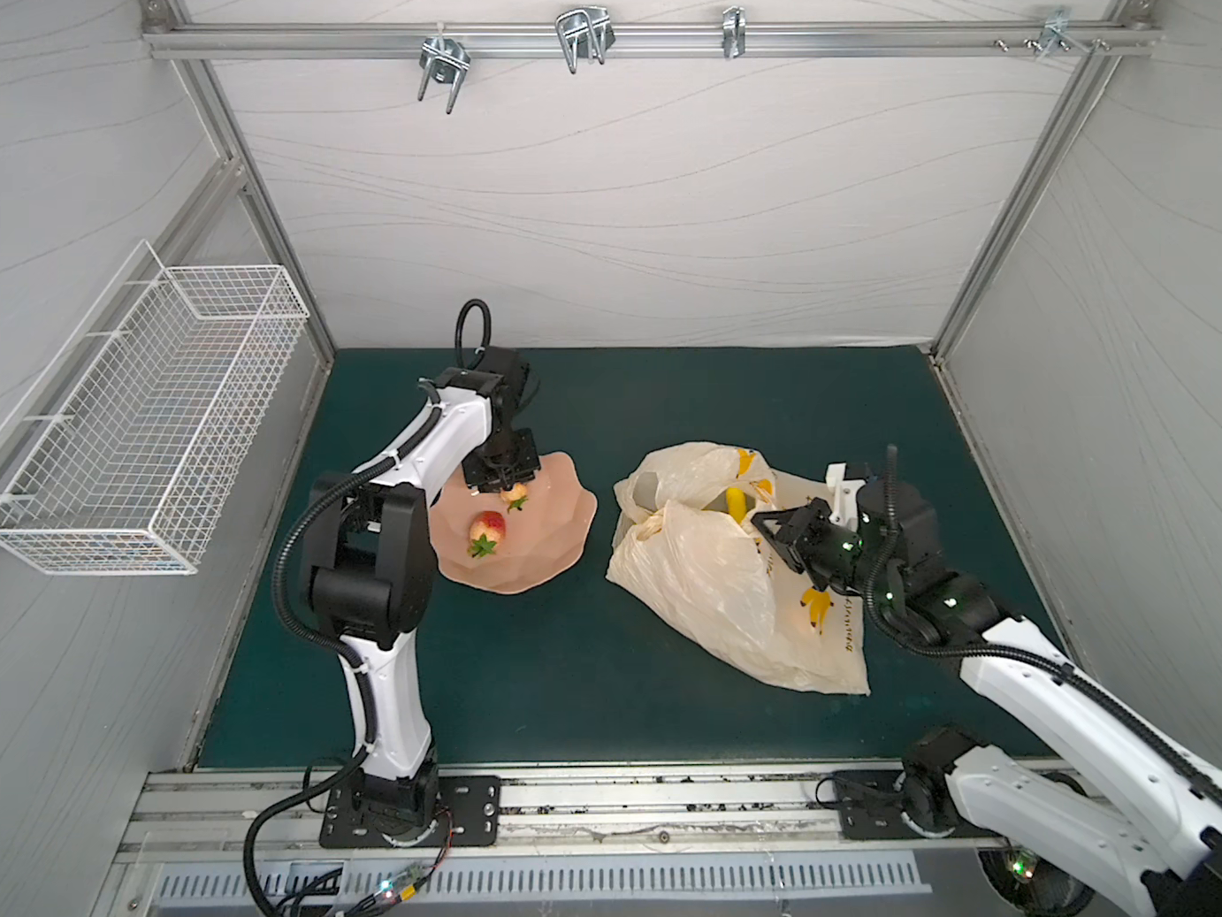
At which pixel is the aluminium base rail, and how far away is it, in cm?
(769, 812), 76.6 cm
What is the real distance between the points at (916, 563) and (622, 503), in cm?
47.2
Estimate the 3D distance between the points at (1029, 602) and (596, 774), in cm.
65.9
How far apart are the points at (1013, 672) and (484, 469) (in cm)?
60.9
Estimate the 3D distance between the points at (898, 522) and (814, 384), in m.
0.649
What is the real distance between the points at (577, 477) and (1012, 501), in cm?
73.6
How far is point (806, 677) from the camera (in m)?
0.835
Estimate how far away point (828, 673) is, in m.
0.807
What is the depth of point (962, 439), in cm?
112.7
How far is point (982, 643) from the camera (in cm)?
54.2
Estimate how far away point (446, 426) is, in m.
0.631
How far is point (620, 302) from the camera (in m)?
1.199
